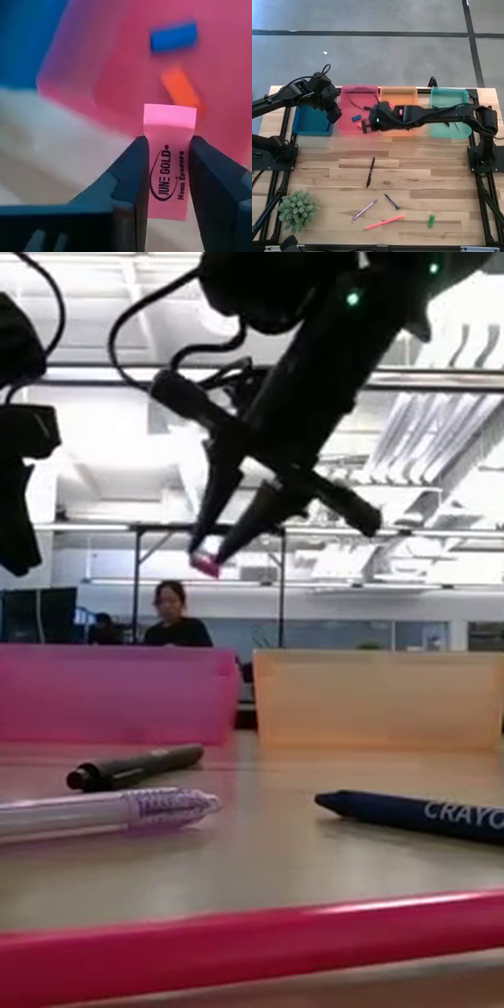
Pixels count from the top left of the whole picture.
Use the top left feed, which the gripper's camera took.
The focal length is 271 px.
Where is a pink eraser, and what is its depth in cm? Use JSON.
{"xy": [168, 170], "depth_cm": 10.2}
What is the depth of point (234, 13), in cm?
25.3
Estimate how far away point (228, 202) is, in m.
0.064
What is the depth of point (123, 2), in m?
0.310
